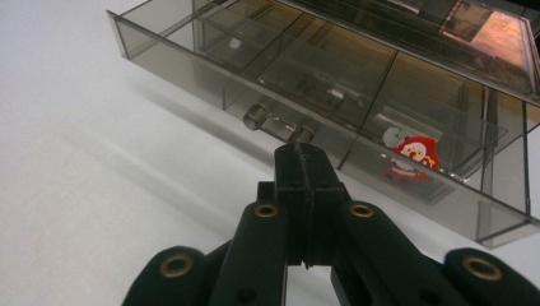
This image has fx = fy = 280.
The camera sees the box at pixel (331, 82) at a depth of 19.4 centimetres.
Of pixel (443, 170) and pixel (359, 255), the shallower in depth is pixel (359, 255).
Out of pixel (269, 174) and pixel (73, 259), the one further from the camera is pixel (269, 174).
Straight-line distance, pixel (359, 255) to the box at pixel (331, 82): 15.4 centimetres.
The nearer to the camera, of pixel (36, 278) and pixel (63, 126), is pixel (36, 278).
